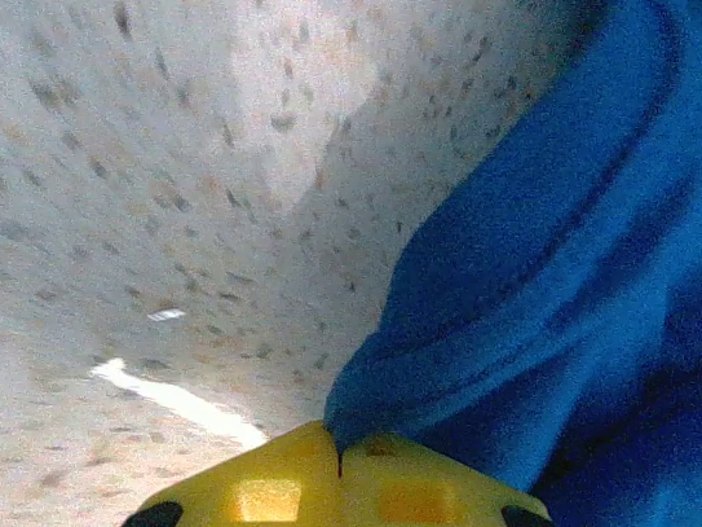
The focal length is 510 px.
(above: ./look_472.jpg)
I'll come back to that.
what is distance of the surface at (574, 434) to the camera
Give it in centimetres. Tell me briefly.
Depth: 13.7cm.
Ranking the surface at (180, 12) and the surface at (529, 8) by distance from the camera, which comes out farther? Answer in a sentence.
The surface at (529, 8), it's more distant.
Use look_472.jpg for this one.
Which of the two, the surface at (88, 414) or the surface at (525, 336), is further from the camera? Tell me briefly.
The surface at (525, 336), by depth.
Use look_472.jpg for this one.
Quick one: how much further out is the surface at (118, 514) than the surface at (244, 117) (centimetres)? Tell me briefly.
About 2.1cm further away.
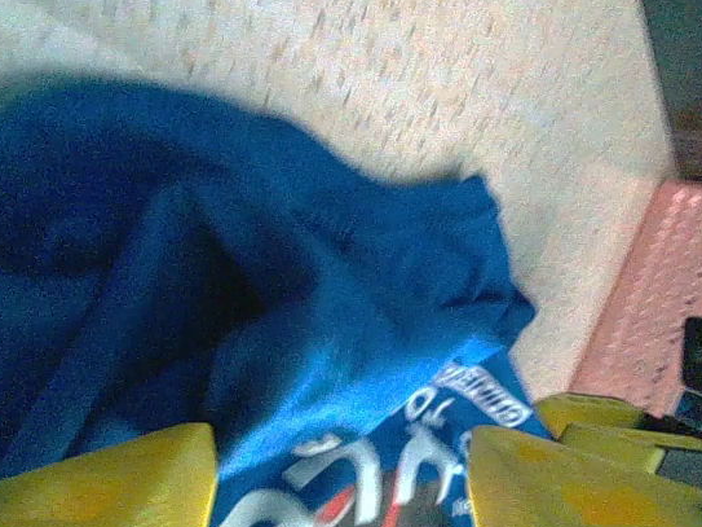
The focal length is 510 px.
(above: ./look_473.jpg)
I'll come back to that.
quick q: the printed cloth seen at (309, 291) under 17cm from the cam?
yes
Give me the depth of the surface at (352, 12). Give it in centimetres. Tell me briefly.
Close to 14.9cm.
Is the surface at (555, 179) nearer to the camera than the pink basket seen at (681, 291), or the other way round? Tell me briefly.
the surface at (555, 179)
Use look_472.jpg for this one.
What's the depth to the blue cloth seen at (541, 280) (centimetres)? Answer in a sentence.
The camera is 11.4cm from the blue cloth seen at (541, 280).
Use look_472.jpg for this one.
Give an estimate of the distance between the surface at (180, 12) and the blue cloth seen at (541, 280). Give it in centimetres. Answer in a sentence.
It comes to 8.9cm.
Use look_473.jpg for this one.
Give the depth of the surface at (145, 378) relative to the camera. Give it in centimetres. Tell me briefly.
Somewhere near 10.7cm.
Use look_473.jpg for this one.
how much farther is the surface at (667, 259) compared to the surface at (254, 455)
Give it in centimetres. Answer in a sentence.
The surface at (667, 259) is 43.0cm farther back.
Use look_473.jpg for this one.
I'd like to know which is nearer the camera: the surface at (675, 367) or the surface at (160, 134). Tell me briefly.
Looks like the surface at (160, 134).
